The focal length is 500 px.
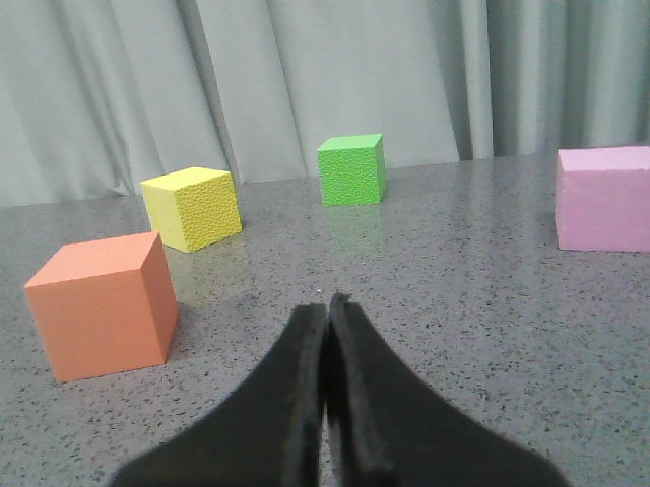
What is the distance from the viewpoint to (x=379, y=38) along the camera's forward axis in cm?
58.9

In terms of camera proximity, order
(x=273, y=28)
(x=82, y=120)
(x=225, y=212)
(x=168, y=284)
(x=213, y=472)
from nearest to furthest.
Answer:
(x=213, y=472), (x=168, y=284), (x=225, y=212), (x=273, y=28), (x=82, y=120)

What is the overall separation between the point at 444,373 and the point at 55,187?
611 millimetres

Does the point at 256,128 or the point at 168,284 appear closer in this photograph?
the point at 168,284

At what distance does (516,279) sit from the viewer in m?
0.33

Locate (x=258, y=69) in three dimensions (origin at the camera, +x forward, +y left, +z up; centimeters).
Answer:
(59.5, 8.0, 18.1)

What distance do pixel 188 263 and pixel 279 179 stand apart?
0.25 m

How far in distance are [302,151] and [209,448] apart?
1.961ft

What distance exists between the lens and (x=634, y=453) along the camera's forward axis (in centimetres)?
19.3

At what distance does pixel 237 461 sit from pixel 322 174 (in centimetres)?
46.0

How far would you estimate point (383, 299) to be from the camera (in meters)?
0.33

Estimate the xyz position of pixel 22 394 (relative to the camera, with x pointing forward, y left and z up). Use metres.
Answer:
(0.278, 0.168, -0.096)

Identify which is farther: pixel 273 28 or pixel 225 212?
pixel 273 28

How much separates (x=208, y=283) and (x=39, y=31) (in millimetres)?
439

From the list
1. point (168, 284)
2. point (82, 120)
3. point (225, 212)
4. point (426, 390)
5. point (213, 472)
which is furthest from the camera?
point (82, 120)

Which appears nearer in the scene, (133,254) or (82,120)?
(133,254)

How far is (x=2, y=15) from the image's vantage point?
59.8cm

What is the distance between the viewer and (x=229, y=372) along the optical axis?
0.27 metres

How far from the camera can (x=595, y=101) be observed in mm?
612

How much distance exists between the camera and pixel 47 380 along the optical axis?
28.7 cm

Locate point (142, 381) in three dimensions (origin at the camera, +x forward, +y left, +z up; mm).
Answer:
(275, 100, -88)

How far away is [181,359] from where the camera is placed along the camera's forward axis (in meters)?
0.29

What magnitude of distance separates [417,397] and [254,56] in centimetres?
56.8
